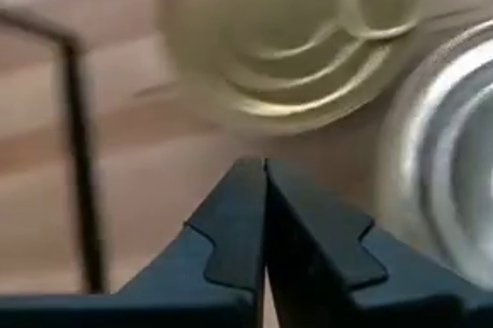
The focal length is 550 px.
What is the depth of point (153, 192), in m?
0.22
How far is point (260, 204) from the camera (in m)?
0.08
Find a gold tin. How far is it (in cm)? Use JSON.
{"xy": [291, 0], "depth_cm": 17.7}
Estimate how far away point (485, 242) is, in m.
0.14
